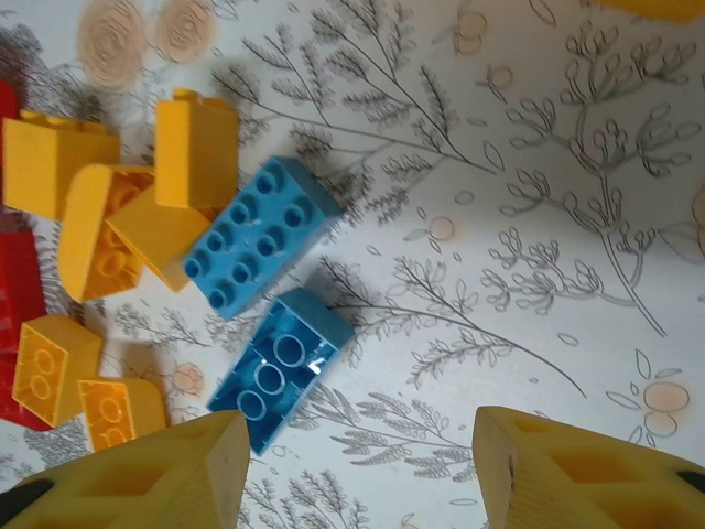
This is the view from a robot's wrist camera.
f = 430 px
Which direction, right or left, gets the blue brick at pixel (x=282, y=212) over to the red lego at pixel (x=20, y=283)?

left

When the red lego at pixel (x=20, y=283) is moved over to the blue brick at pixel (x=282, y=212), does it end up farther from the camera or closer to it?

closer

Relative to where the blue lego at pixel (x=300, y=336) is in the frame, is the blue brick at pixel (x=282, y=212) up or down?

up

